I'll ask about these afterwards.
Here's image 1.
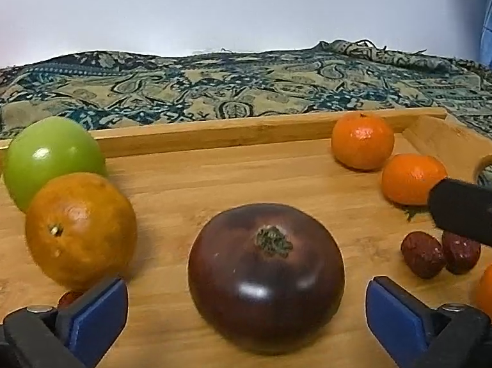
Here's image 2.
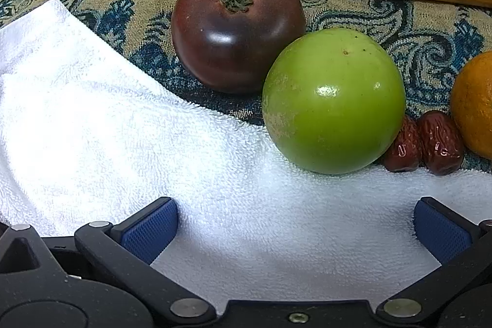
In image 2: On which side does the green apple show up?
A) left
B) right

B)

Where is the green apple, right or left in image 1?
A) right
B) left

B)

